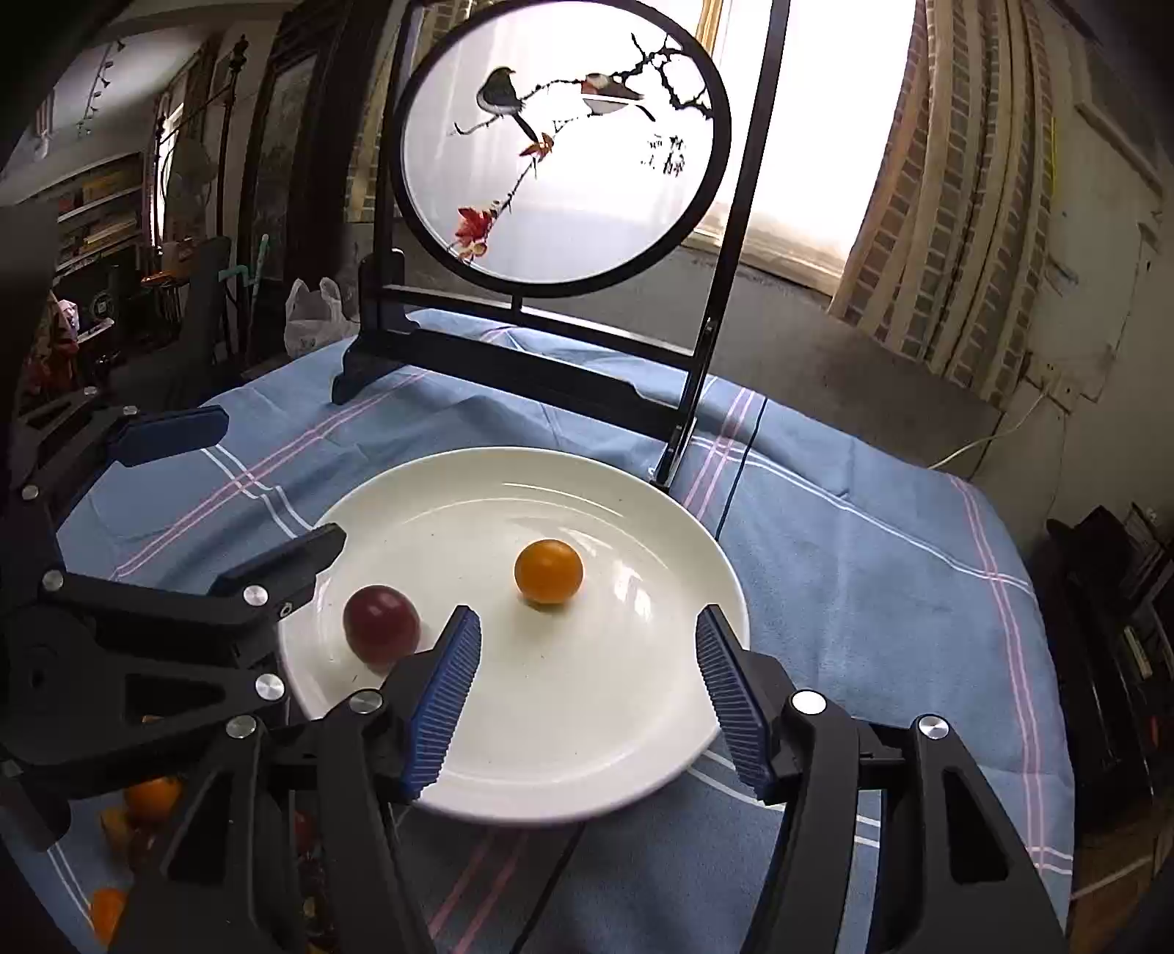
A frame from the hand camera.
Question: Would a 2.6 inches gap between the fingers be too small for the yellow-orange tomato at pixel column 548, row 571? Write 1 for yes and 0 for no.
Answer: 0

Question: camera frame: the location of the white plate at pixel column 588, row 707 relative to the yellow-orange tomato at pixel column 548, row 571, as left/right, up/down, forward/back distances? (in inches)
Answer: right by 0.9; down by 2.5; back by 1.5

